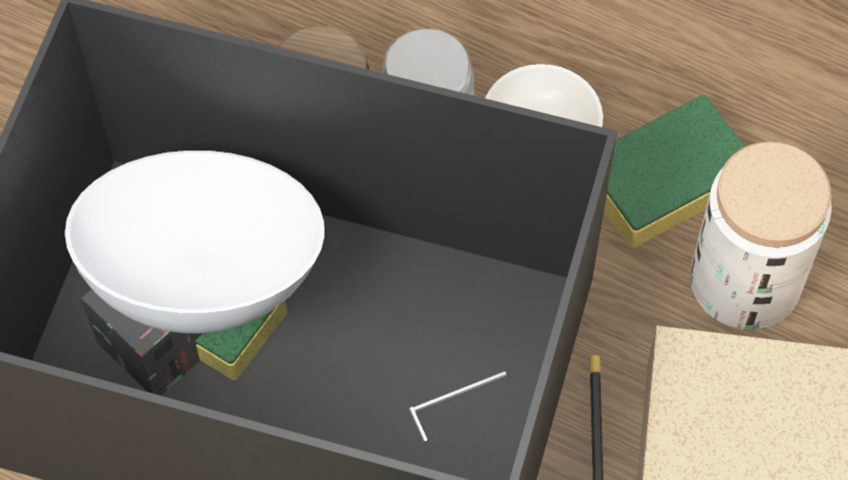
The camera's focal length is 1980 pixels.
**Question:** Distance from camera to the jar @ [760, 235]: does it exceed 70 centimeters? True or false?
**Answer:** true

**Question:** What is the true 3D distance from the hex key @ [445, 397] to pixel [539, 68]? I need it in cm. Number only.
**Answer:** 28

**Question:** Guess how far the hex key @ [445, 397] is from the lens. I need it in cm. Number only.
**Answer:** 142

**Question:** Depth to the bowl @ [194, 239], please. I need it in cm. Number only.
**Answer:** 139

